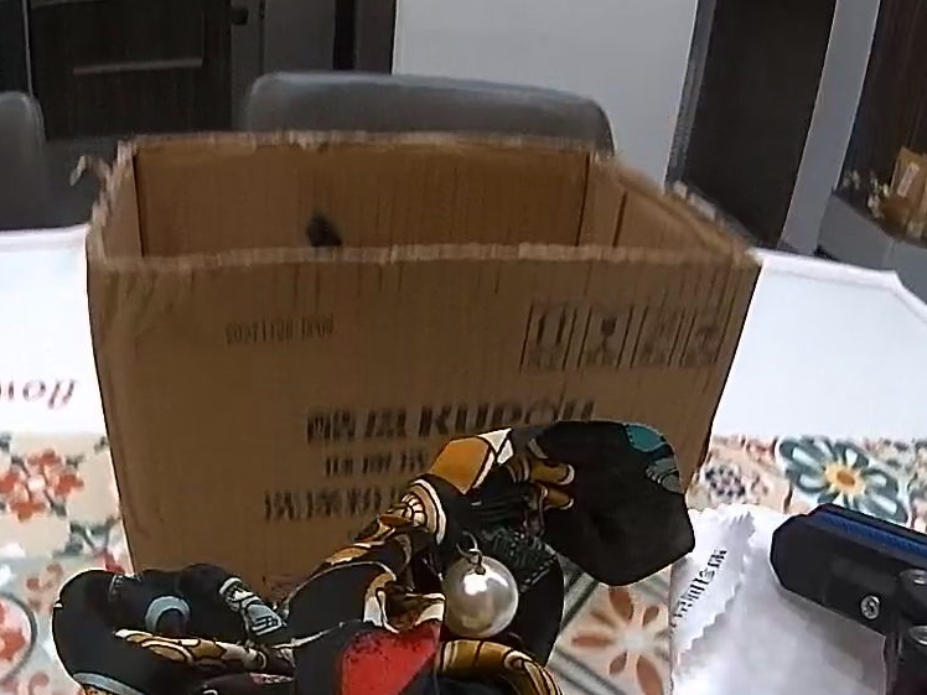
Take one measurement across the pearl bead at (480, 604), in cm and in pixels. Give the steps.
Actual span ~ 1.6 cm
Edges: (480, 554), (480, 638)
Apparent span = 638 - 554 = 84 px
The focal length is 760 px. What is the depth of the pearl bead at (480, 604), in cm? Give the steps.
Depth = focal length * actual span / apparent span = 760 * 1.6 / 84 = 14.5 cm
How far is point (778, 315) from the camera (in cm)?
56.0
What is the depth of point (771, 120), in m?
2.575
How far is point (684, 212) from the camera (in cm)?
28.8
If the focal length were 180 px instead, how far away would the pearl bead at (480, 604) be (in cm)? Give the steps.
Depth = focal length * actual span / apparent span = 180 * 1.6 / 84 = 3.4 cm
